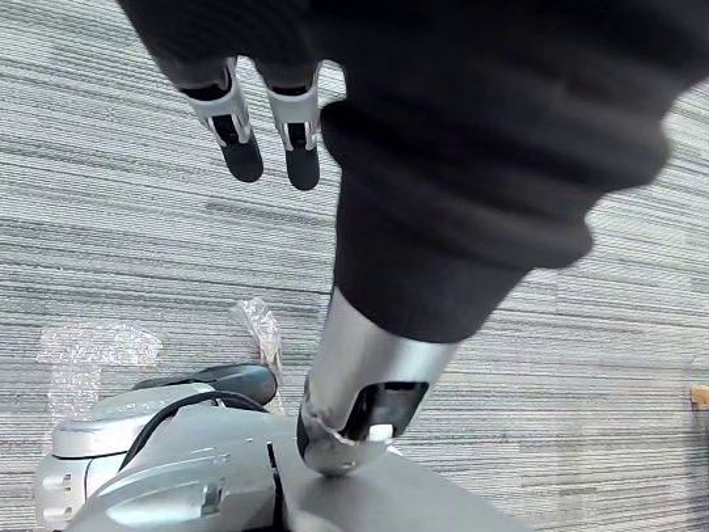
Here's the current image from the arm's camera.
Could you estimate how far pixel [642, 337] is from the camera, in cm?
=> around 82.7 centimeters
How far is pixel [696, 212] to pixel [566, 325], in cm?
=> around 46.7 centimeters
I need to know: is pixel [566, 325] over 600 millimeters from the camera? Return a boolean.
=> true
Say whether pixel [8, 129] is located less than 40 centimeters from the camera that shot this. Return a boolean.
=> false
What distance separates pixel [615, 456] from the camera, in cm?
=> around 77.1 centimeters
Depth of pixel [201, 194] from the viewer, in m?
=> around 0.597 meters
